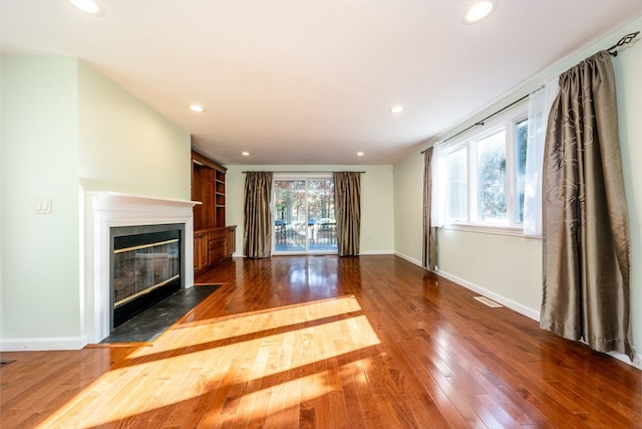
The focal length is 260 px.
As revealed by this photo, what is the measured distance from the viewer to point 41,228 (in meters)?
2.05

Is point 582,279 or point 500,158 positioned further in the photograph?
point 500,158

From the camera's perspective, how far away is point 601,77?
185 centimetres

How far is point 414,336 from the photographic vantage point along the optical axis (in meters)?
2.26

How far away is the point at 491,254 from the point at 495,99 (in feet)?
5.90

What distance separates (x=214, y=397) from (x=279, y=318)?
3.76ft

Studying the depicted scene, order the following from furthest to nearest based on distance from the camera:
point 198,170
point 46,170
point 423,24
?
1. point 198,170
2. point 46,170
3. point 423,24

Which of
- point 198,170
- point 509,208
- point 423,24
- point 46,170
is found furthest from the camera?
point 198,170

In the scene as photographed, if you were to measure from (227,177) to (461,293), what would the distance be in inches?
221

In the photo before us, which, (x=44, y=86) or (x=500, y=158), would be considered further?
(x=500, y=158)

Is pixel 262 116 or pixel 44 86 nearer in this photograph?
pixel 44 86

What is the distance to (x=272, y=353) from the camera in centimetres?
200

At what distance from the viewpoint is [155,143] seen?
10.2 feet

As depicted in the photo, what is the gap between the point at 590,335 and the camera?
1890 millimetres

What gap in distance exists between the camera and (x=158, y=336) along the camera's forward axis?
2.29 m

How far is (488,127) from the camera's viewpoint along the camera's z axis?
126 inches

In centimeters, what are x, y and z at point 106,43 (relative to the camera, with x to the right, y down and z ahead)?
(-155, -124, 190)

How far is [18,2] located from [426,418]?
10.7ft

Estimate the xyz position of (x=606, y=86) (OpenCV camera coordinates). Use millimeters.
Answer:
(2003, -894, 1837)

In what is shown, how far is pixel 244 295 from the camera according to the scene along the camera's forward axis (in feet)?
11.2

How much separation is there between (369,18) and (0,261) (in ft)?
10.6

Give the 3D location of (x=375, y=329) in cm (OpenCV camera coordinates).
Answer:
(50, 105, 241)

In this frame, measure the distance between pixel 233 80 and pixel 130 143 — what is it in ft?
4.17
